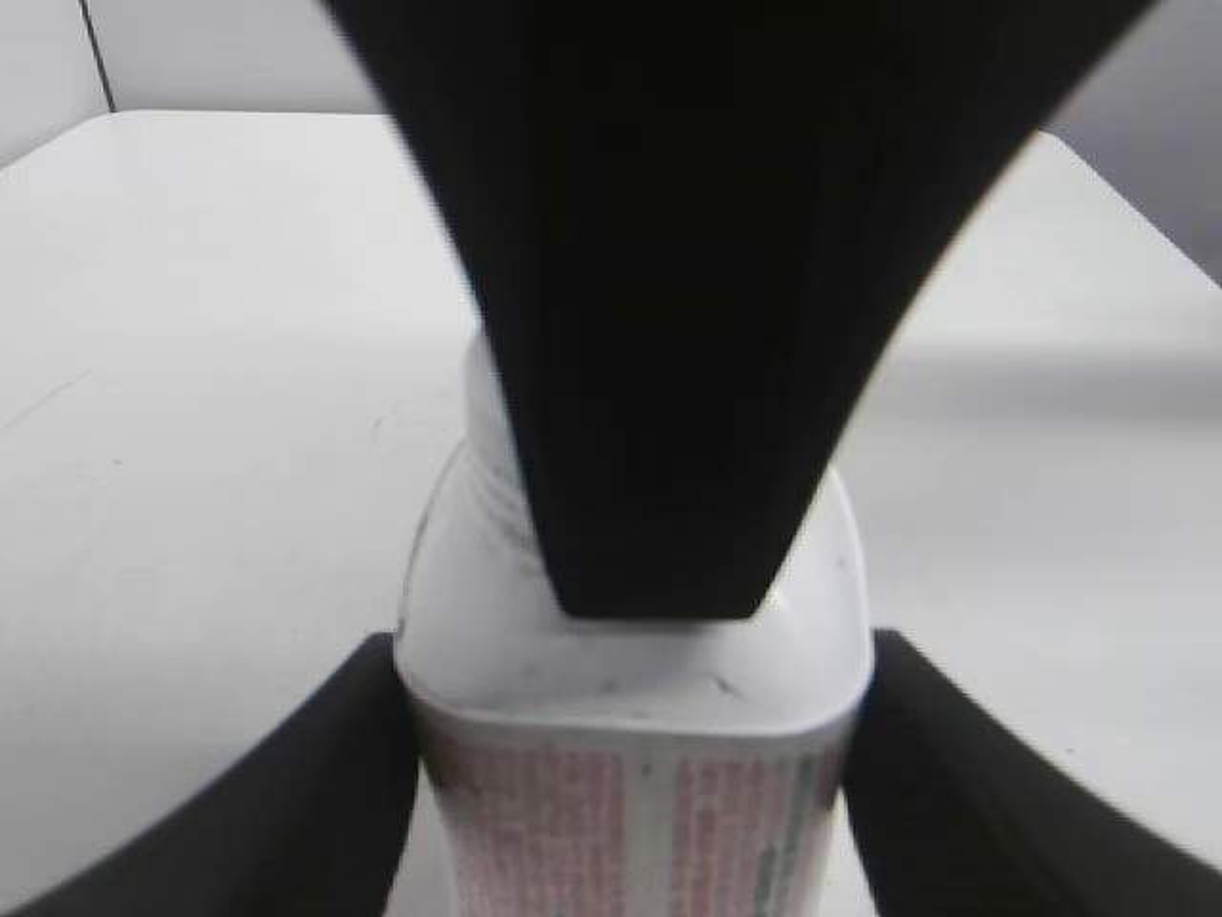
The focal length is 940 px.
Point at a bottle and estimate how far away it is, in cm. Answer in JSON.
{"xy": [631, 768], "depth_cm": 9.9}
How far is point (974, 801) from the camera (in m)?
0.083
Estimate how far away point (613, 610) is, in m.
0.095
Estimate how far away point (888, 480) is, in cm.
28.6
